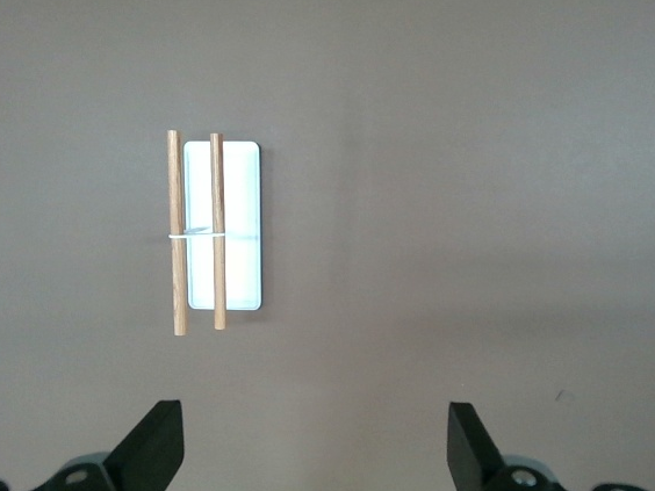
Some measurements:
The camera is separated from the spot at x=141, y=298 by 0.676 m.
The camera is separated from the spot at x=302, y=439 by 0.680 m.
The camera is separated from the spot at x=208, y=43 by 0.638 m.
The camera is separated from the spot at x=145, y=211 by 0.664 m.
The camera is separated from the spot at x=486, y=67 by 0.617 m.
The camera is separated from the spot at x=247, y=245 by 0.653 m.
